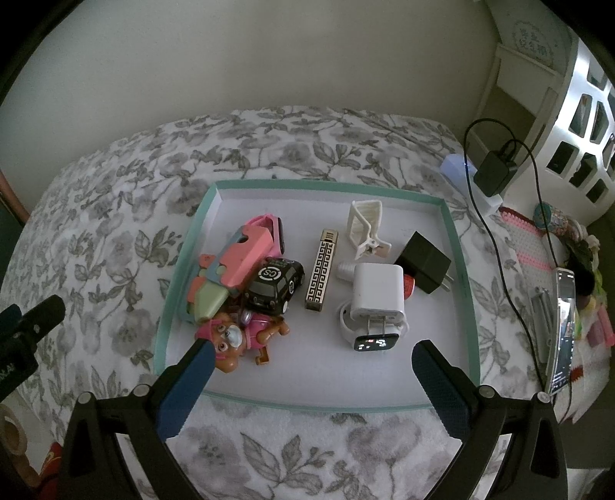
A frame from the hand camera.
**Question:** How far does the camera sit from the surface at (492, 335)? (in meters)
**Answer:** It's 0.206m away.

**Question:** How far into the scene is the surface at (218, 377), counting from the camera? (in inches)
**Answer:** Looks like 7.4in.

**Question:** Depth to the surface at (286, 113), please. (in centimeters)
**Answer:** I'd say 40.2cm.

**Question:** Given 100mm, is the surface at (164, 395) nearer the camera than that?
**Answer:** yep

